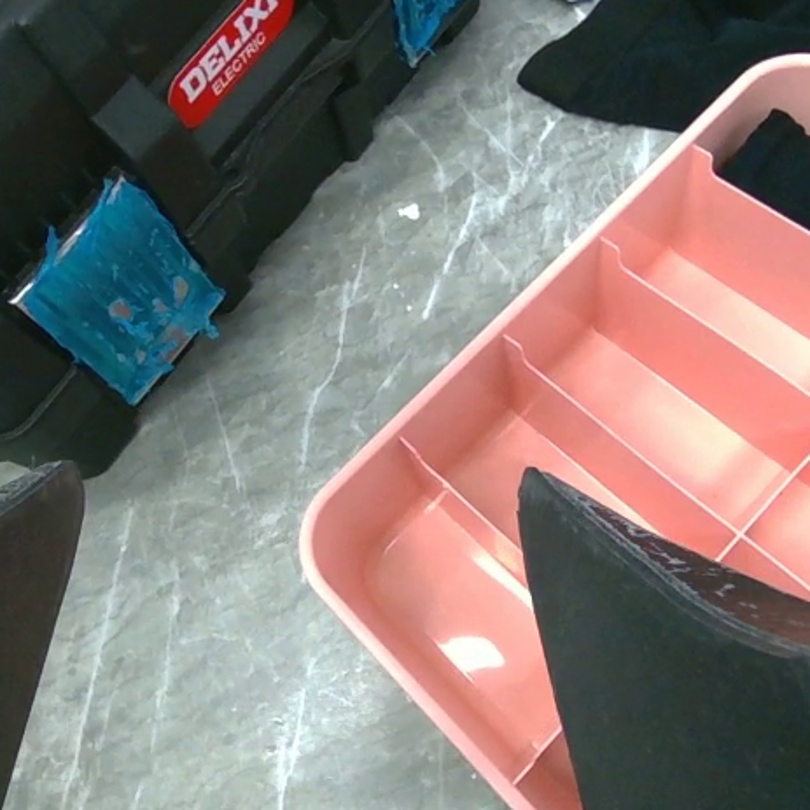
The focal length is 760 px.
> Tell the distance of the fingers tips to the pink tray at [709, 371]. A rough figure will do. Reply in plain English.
Close to 25 centimetres.
